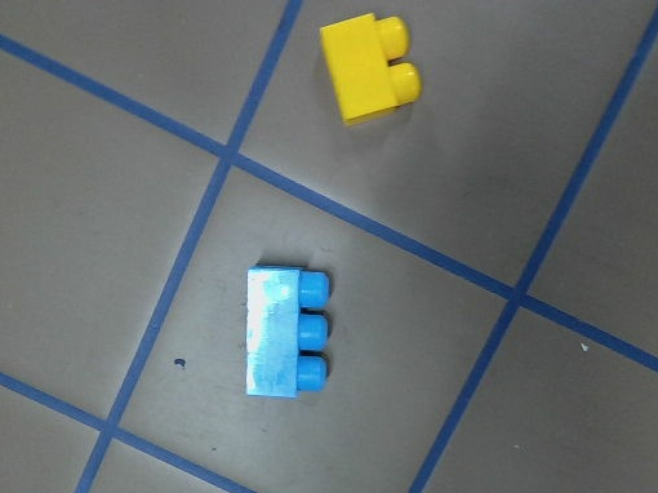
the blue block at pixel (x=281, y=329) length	9.4 centimetres.
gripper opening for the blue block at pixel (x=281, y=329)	5.7 centimetres.
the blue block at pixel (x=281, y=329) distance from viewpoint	42.9 centimetres.
